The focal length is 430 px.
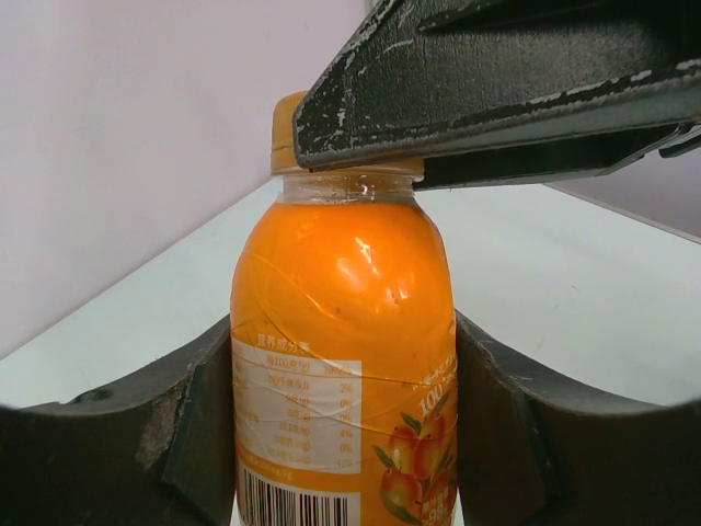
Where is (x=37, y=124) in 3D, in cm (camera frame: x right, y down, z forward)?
(-38.1, -17.1, 51.0)

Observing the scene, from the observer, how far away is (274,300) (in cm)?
9.8

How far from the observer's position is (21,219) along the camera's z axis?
54.5 centimetres

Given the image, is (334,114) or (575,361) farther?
(575,361)

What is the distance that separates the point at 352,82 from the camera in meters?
0.096

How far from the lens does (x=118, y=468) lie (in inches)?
2.39

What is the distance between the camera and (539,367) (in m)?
0.093

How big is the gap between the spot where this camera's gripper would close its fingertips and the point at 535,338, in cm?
41.8

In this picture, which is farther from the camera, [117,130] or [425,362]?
[117,130]

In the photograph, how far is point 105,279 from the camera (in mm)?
665

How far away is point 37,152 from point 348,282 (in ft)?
1.962

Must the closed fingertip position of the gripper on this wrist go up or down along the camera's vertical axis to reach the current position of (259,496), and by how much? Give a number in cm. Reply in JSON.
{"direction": "down", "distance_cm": 3.7}

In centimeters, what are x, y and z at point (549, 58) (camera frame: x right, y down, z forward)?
(3.7, -4.0, 8.1)

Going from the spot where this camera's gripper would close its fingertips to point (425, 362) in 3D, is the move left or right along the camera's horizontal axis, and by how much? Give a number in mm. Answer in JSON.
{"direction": "right", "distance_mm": 18}

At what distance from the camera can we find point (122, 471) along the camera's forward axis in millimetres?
62

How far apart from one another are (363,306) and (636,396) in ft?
1.543

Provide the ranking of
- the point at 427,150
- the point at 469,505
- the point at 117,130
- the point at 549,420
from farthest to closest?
the point at 117,130 > the point at 469,505 > the point at 427,150 > the point at 549,420

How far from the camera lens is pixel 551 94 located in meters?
0.080

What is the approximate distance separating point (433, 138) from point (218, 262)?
24.38 inches

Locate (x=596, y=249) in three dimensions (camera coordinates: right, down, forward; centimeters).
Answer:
(32.9, -2.3, 57.8)

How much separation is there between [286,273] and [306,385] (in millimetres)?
25

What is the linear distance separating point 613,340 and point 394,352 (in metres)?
0.489

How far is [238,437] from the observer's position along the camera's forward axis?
4.13 inches

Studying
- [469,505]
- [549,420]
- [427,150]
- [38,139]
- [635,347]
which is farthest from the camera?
[38,139]

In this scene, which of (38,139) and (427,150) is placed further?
(38,139)

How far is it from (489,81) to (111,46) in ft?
1.965

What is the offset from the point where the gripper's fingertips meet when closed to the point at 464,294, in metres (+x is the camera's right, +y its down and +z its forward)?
(0.146, 0.019, 0.409)
